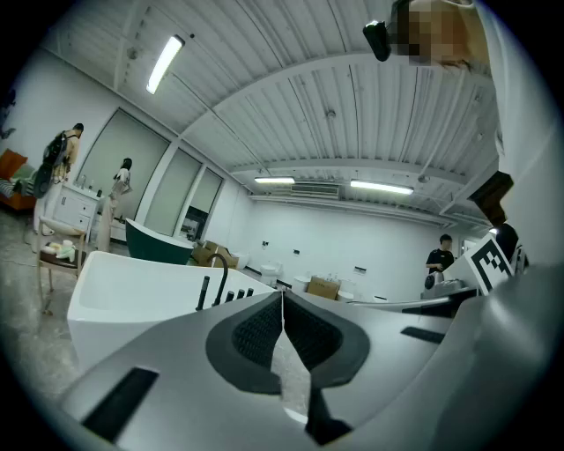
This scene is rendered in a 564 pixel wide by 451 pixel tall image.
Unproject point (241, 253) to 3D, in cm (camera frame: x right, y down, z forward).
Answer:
(-139.6, 92.0, 439.9)

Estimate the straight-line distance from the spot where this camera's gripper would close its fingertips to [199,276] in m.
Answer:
1.470

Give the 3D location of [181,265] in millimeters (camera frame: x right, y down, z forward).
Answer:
(-946, 372, 1062)

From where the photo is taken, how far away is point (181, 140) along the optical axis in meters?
2.497

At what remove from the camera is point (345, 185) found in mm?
2796

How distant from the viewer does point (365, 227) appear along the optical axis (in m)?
3.209

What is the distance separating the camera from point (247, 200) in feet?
16.119

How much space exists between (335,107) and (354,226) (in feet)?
9.334

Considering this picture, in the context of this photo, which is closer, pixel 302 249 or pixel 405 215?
pixel 405 215

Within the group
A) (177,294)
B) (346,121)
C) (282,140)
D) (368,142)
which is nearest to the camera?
(177,294)

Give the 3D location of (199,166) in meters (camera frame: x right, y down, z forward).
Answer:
(-2.297, -1.672, 3.192)

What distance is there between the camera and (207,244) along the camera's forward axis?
292.5 cm

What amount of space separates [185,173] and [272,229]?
121.17 inches

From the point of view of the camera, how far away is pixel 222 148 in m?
2.917

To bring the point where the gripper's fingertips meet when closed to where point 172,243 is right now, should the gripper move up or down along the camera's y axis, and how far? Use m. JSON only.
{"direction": "down", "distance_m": 0.228}

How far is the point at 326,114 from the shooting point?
149.7 centimetres

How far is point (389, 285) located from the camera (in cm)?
256.1

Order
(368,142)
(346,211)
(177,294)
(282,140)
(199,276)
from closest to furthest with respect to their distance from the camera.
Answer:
(177,294) < (199,276) < (368,142) < (282,140) < (346,211)

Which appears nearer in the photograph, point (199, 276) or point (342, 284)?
point (199, 276)

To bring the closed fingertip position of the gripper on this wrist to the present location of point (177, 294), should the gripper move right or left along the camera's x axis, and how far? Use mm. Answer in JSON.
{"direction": "left", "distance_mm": 981}

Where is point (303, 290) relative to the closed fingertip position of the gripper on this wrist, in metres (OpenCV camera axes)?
(0.470, 1.346, 2.617)

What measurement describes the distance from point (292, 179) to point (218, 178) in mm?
2469

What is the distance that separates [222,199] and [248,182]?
43.16 inches

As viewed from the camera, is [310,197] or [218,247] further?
[310,197]

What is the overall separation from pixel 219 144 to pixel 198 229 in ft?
8.285

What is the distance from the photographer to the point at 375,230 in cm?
307.0

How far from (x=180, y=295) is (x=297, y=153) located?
2.932m
